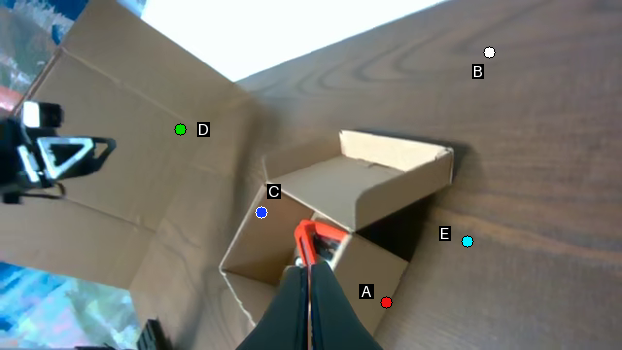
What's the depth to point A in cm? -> 33.1cm.
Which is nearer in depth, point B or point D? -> Point B.
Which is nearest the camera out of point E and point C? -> Point E.
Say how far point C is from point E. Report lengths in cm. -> 25.6cm.
